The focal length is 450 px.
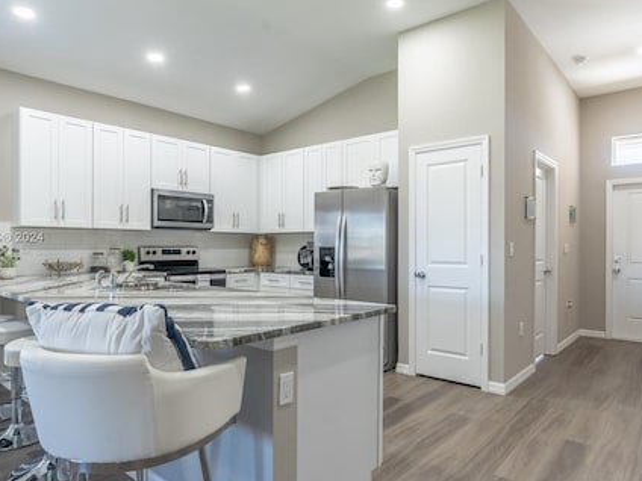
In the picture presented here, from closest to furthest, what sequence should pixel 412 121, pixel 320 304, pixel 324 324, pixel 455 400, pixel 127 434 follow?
1. pixel 127 434
2. pixel 324 324
3. pixel 320 304
4. pixel 455 400
5. pixel 412 121

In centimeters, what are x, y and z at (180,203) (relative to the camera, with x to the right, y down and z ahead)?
(-156, -42, 513)

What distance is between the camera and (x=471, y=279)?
149 inches

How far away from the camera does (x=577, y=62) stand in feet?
15.8

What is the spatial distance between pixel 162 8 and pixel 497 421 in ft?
13.2

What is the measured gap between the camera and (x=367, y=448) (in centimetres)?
215

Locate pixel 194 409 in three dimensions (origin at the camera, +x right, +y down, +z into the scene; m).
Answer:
(-0.40, 0.53, 1.45)

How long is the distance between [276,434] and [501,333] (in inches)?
101

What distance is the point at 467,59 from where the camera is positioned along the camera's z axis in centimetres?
382

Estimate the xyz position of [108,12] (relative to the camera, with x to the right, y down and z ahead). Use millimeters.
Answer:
(-1686, -1814, 3647)

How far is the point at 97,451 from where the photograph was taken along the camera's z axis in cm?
138

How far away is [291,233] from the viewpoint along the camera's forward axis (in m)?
6.10

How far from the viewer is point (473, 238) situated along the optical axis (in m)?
3.79

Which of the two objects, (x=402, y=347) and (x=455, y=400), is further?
(x=402, y=347)

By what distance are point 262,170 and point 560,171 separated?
367 cm

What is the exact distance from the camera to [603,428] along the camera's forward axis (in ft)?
9.63

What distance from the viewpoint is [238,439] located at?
1800mm

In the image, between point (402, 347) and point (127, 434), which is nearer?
point (127, 434)

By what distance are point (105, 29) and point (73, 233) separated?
6.67 feet

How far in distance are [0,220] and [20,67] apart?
1406mm

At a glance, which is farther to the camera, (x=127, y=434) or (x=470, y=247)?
(x=470, y=247)

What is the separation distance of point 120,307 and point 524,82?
393 centimetres

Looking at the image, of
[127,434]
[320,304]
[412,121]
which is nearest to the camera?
[127,434]
